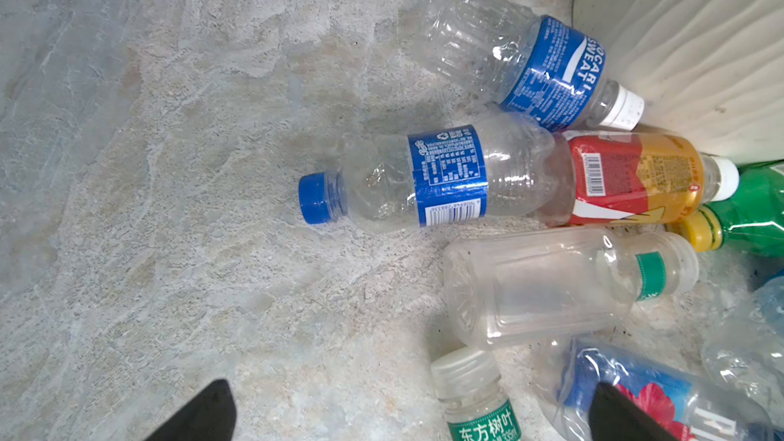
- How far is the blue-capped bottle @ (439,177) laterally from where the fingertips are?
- 1.9 centimeters to the right
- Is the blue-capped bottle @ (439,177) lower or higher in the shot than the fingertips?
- higher
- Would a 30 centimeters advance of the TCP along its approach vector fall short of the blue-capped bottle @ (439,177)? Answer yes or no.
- no
